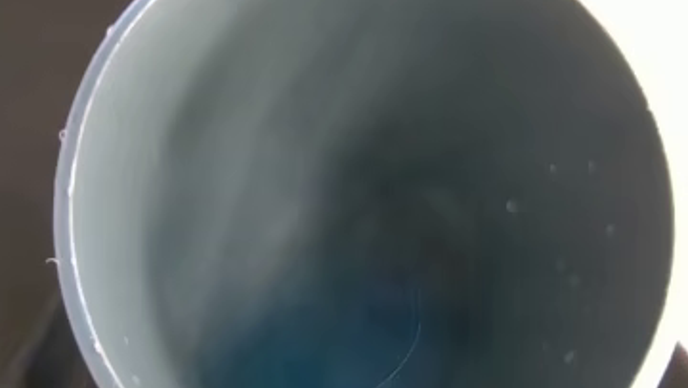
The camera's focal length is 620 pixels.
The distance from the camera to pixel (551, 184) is 10 centimetres.
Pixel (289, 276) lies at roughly 14 centimetres from the camera.
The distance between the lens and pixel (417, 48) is 10 centimetres.
